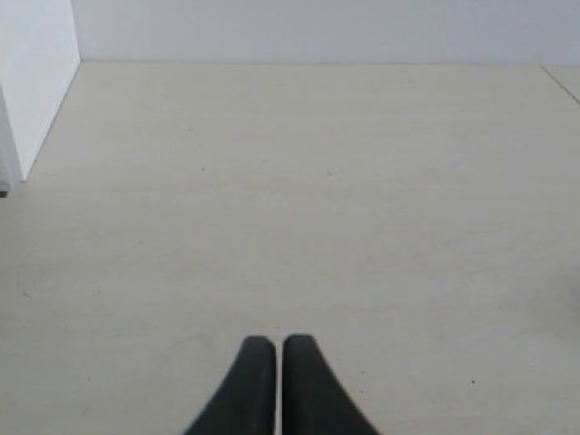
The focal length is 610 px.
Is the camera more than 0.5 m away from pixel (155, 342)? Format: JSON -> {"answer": false}
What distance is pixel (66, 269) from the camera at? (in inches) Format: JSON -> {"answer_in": 15.4}
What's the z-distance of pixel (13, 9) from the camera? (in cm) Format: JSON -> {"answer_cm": 44.2}
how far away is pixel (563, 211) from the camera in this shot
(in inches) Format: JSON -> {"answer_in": 18.4}
